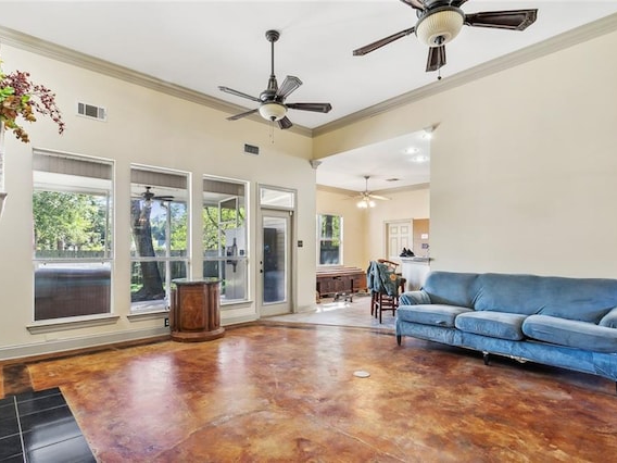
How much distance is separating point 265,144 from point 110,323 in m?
3.74

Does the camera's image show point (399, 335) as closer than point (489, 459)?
No

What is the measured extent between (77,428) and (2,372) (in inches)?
70.0

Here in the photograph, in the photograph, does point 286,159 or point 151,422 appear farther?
point 286,159

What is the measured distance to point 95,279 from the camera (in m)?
4.52

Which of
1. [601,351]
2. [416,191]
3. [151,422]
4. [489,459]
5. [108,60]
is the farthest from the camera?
[416,191]

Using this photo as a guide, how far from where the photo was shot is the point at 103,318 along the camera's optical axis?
4487mm

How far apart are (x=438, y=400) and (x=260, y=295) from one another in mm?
3820

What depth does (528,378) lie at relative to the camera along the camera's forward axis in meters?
3.45

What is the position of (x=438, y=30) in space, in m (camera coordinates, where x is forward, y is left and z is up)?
(2.73, -0.98, 1.52)

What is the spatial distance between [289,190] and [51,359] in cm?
433

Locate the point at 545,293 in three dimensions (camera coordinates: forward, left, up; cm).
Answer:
(395, -259, -68)

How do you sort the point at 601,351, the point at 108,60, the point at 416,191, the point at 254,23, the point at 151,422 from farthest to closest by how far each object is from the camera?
the point at 416,191 > the point at 108,60 > the point at 254,23 > the point at 601,351 > the point at 151,422

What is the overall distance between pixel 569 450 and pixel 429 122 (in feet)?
13.9

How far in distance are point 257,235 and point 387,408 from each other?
396 cm

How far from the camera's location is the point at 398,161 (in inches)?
292

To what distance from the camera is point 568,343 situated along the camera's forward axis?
325cm

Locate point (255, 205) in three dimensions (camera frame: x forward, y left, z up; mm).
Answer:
(6134, 914, 442)

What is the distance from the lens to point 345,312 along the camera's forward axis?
22.7 ft

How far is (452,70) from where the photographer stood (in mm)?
4805

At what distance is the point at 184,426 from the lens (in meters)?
2.46

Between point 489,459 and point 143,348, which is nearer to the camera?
point 489,459

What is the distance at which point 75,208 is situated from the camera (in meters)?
4.43
